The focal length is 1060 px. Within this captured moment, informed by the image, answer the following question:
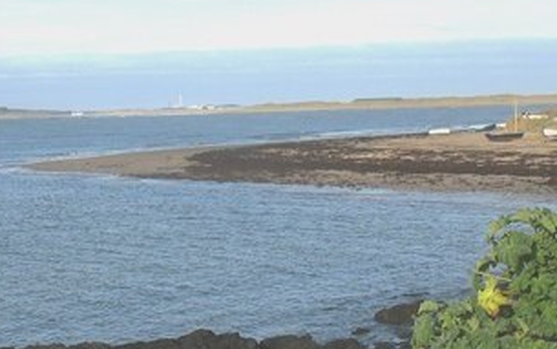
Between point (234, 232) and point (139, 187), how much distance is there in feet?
71.3

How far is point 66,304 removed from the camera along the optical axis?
22.7 m

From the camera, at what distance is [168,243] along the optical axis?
31.9 meters

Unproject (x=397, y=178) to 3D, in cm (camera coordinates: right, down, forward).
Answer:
(585, 17, 5277)

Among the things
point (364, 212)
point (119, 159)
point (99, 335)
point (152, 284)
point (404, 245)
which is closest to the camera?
point (99, 335)

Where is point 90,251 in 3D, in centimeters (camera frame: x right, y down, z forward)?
(-552, 225, 3082)

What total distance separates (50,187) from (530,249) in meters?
51.2

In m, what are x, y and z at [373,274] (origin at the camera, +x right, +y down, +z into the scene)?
(2.24, 2.38, 25.38)

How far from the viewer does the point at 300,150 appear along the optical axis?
261 feet

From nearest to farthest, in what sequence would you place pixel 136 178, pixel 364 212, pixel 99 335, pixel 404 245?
pixel 99 335
pixel 404 245
pixel 364 212
pixel 136 178

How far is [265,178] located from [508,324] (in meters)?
49.8

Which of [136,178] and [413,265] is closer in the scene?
[413,265]

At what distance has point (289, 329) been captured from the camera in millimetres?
19627

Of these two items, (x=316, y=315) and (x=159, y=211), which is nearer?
(x=316, y=315)

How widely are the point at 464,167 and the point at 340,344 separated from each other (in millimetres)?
39413

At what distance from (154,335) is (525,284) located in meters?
12.7

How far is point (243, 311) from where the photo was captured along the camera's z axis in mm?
21415

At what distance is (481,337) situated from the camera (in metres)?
7.34

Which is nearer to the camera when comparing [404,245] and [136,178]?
[404,245]

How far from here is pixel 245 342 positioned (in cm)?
1697

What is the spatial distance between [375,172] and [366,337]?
126ft

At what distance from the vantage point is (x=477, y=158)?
2388 inches

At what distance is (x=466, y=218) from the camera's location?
3596 centimetres
